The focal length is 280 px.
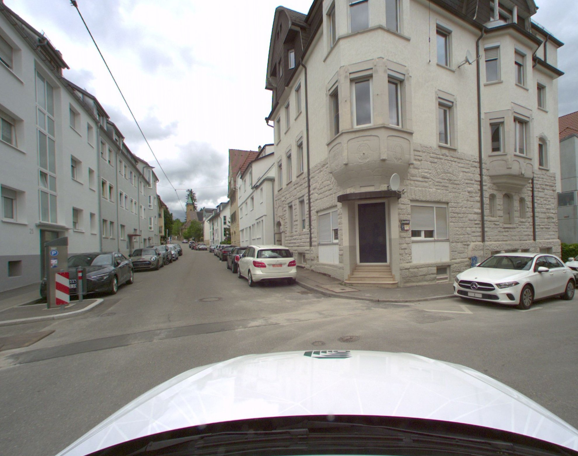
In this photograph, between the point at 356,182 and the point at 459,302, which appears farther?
the point at 356,182

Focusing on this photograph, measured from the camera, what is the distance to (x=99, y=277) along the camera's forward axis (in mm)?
9662

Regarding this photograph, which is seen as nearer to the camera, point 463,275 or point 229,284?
point 463,275

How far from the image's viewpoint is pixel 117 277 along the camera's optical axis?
10.7m

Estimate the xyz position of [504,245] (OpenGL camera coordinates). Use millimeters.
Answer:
(10300, -791, -12333)

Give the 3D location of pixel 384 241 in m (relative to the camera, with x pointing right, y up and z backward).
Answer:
(3.68, -0.52, -10.42)

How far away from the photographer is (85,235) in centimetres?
1839

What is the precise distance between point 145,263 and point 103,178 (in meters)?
8.56

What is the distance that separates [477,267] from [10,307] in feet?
42.6

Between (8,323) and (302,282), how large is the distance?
7.62 metres

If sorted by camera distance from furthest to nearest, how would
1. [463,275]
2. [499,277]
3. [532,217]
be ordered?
[532,217] → [463,275] → [499,277]

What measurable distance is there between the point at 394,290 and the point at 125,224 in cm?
2685

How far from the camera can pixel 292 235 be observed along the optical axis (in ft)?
57.4

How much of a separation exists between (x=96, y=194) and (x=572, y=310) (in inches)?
972

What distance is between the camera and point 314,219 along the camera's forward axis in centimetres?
1410

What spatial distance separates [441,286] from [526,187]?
352 inches

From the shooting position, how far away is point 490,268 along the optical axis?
24.6 feet

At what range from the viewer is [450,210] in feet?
36.6

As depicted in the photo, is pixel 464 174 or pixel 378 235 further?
pixel 464 174

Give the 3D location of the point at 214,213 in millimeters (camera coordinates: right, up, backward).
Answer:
(-20199, 3695, -83300)

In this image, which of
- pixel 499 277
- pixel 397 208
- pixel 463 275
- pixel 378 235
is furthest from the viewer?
pixel 378 235

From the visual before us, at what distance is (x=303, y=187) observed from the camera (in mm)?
15478

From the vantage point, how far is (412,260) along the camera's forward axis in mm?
10276
